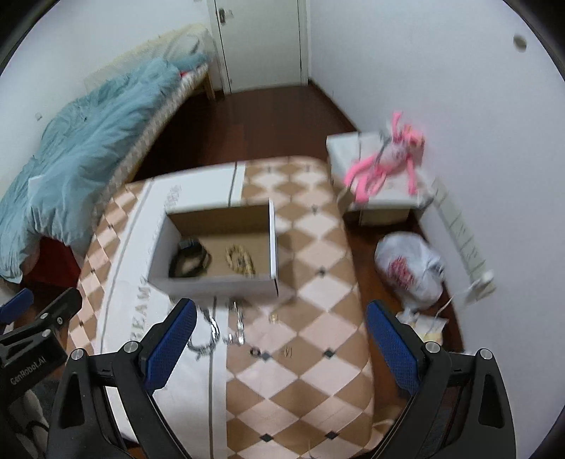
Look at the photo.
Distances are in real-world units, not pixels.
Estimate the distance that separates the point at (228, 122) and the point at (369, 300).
It's about 5.2 feet.
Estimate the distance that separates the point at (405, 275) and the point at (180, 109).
It's about 8.0 feet.
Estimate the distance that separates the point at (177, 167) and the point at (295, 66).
It's about 5.6 feet.
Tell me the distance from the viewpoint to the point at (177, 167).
4.1 feet or so.
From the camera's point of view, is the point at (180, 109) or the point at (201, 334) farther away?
The point at (180, 109) is farther.
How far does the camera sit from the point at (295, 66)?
Depth: 5.9 feet.
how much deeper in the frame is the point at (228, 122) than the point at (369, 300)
2.7 feet more distance.
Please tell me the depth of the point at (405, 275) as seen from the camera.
Estimated at 1.9 feet.
